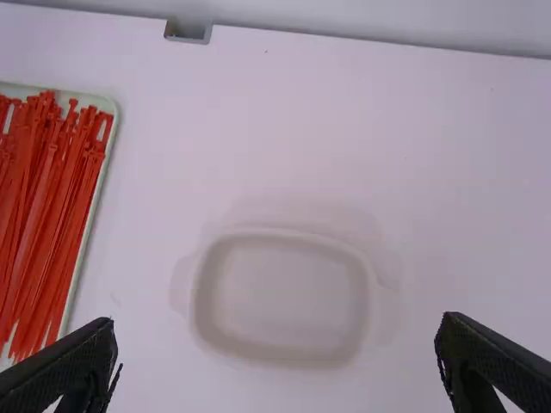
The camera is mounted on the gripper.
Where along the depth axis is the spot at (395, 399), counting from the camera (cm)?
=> roughly 36.6 cm
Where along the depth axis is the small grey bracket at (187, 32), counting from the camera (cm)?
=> roughly 46.8 cm
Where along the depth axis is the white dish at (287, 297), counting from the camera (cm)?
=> roughly 38.7 cm
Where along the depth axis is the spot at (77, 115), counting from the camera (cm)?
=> roughly 44.0 cm
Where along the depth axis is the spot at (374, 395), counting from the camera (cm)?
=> roughly 36.7 cm
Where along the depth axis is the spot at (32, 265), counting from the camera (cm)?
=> roughly 40.5 cm
